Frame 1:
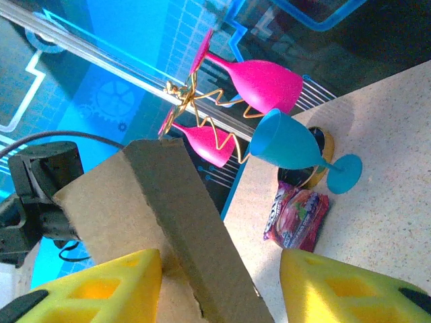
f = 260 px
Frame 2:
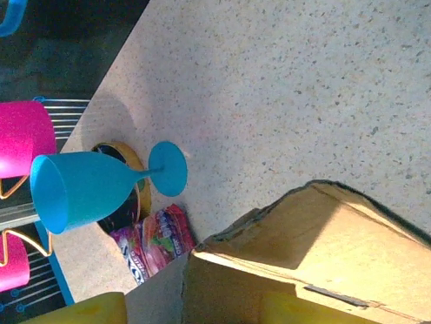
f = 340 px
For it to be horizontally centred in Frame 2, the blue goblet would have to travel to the right.
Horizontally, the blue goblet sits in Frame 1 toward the right.
